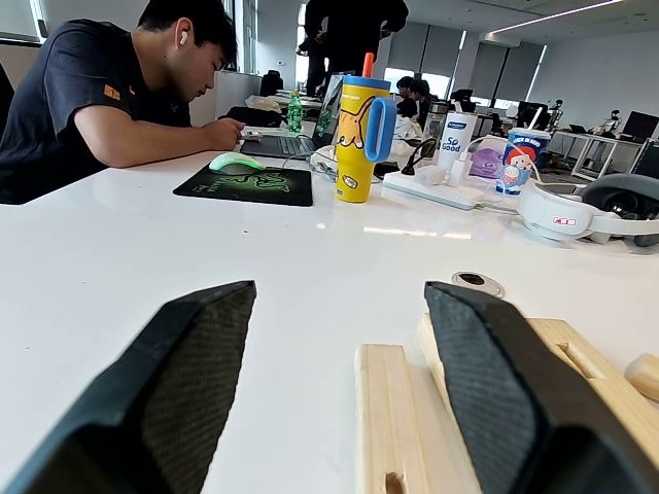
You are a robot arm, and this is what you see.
- Give me the range from the camera to point x=645, y=324.
- About 13.3in from the camera.
- Could you estimate how far point x=326, y=374 is from the camera?
- Close to 9.0in.
- what depth is point x=143, y=195 at
- 20.1in, roughly.
- I want to know how far point x=542, y=234 is from the camera.
- Point x=542, y=234 sits about 21.8in away.
- how far point x=280, y=287 from point x=143, y=195
- Somewhere around 13.8in.
- Verify: point x=280, y=287 has smaller depth from the camera than point x=562, y=471.
- No.
- What depth would a depth sensor at the camera report for point x=373, y=354?
- Looks like 8.9in.
